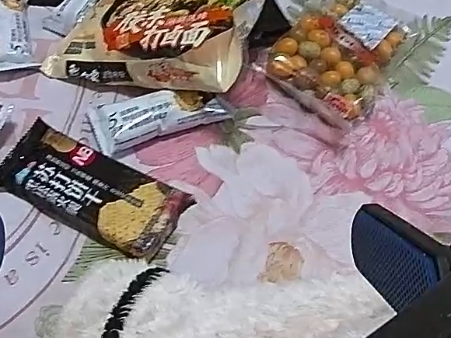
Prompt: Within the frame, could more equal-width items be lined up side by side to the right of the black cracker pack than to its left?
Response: Yes

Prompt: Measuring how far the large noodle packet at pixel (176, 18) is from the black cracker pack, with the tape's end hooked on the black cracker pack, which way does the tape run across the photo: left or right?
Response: Right

